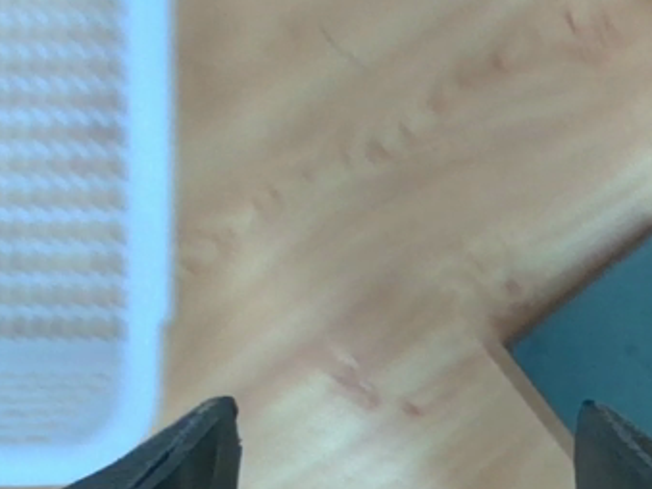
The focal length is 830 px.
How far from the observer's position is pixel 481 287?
40.6 centimetres

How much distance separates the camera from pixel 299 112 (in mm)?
421

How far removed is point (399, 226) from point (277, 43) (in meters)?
0.108

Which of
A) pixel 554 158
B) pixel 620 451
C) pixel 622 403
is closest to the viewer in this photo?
pixel 620 451

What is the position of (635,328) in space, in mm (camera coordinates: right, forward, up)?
(144, 371, -38)

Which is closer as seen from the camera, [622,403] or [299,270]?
[622,403]

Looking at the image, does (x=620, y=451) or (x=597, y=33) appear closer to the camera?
(x=620, y=451)

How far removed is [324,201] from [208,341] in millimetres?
91

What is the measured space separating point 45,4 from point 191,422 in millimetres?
346

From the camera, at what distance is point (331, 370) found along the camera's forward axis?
412mm

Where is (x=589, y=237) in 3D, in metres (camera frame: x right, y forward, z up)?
(0.130, 0.400, 0.003)

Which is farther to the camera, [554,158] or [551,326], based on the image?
[554,158]

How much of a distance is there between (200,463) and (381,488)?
303mm

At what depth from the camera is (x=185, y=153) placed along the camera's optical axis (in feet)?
1.400

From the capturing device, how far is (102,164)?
0.418 metres

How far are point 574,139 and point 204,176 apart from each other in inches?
7.21

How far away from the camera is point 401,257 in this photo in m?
0.411

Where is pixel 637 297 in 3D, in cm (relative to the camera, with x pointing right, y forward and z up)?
(14.4, 37.2, -2.4)

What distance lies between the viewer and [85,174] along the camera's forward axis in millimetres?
419

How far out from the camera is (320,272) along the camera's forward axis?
416 millimetres

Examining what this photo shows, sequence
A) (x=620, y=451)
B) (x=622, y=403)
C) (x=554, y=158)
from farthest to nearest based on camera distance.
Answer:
1. (x=554, y=158)
2. (x=622, y=403)
3. (x=620, y=451)

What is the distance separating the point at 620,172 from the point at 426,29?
118mm

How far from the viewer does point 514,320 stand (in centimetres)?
40.3
